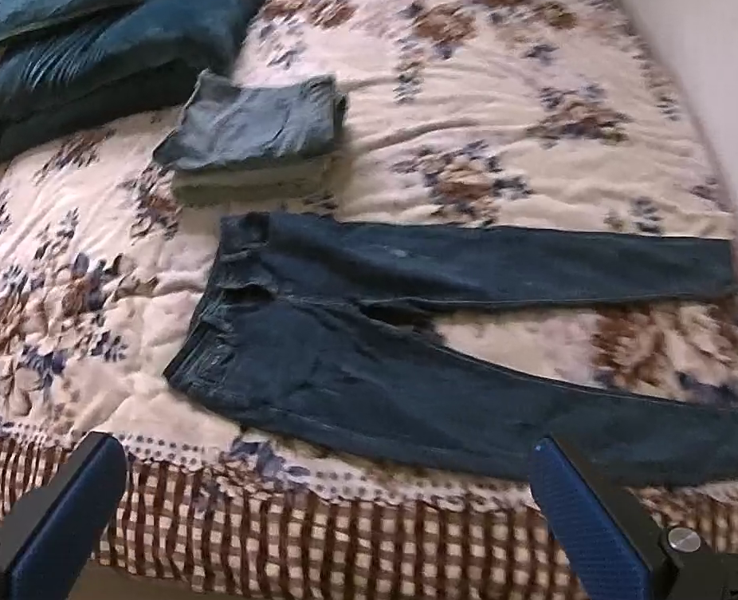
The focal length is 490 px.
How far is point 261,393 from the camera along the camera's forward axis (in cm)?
64.8

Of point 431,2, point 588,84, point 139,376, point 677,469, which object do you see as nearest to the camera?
point 677,469

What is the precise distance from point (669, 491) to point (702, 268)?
14.47 inches

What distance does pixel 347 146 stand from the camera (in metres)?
0.86

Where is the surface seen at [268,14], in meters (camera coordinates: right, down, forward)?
(-0.248, -0.746, 1.101)

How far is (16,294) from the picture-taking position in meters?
0.79

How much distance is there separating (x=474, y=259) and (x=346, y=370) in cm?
25.6

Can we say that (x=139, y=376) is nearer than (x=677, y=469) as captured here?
No

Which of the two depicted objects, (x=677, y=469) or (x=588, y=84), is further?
(x=588, y=84)

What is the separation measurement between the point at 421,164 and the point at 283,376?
433 mm

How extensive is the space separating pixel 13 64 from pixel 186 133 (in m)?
0.71

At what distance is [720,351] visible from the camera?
61.8 cm

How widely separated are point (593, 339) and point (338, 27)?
2.920 ft

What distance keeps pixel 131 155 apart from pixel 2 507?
75.4 cm

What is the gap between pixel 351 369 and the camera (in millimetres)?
660

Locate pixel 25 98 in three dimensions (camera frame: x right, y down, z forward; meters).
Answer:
(-0.856, -0.511, 0.928)

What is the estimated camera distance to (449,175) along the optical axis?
808mm

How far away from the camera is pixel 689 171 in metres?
0.77

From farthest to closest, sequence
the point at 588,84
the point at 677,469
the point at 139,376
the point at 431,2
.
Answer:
the point at 431,2 → the point at 588,84 → the point at 139,376 → the point at 677,469

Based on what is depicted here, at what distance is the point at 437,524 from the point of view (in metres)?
0.56

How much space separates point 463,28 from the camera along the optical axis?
98.2cm

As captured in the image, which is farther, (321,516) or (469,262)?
(469,262)

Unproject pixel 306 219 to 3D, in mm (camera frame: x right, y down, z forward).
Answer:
(-100, -130, 772)
